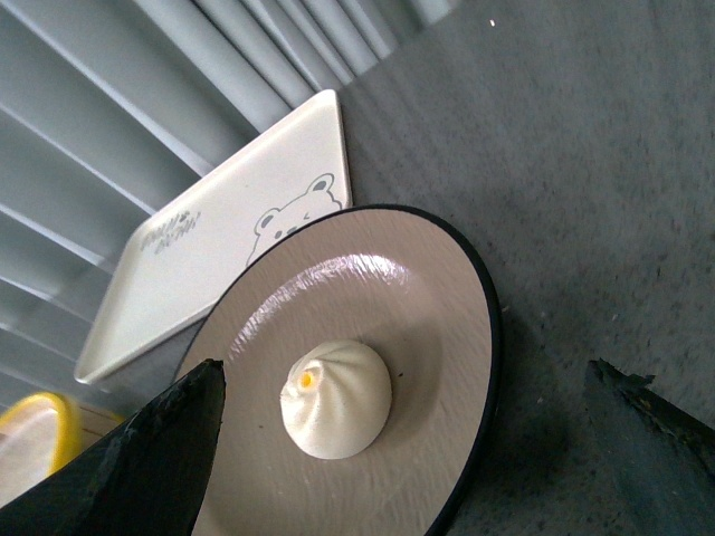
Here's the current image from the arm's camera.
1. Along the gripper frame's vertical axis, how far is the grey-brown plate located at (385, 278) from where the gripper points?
down 63mm
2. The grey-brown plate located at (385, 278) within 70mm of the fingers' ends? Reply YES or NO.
NO
